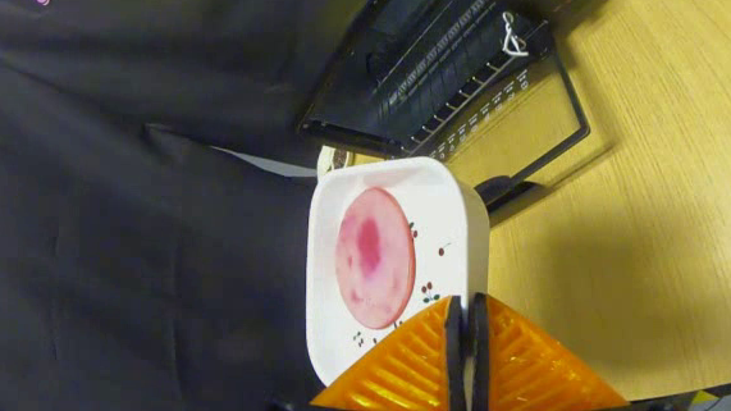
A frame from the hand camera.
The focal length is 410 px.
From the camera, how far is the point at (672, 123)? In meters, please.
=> 0.229 m
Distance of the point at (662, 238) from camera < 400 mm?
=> Yep
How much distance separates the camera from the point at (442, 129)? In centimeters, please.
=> 43.4 cm
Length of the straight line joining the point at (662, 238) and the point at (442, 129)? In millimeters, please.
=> 268 mm
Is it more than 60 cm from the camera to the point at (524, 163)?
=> Nope
